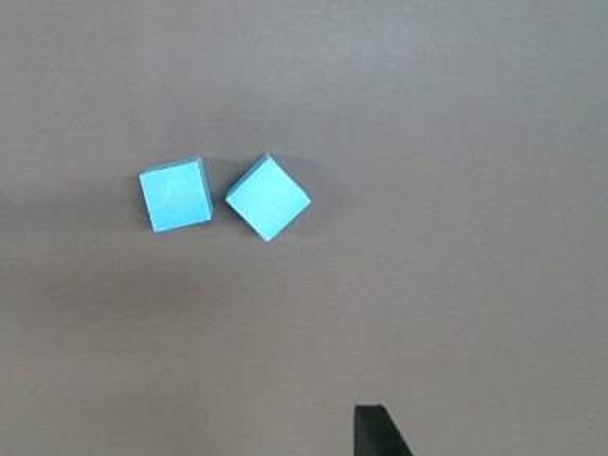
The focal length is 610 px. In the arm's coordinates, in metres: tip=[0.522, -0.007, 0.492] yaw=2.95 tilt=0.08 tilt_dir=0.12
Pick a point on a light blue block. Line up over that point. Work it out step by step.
Light blue block: pixel (266, 195)
Spot straight below the gripper: (237, 194)
Gap right in the image ≈ 0.029 m
Gap up in the image ≈ -0.002 m
Image right, in the arm's axes = (cos(yaw), sin(yaw)) = (cos(2.95), sin(2.95)) = (-0.982, 0.190)
Image up, in the arm's axes = (-sin(yaw), cos(yaw)) = (-0.190, -0.982)
Move = gap right × image right + gap up × image up = 0.029 × (-0.982, 0.190) + (-0.002) × (-0.190, -0.982) = (-0.028, 0.007) m
Goal = tip + move = (0.522, -0.007) + (-0.028, 0.007) = (0.494, 0.000) m
Distance to move = √((-0.028)² + 0.007²) = 0.029 m
Lined up to begin with (within 0.02 m)? 0.029 ≥ 0.02, so no
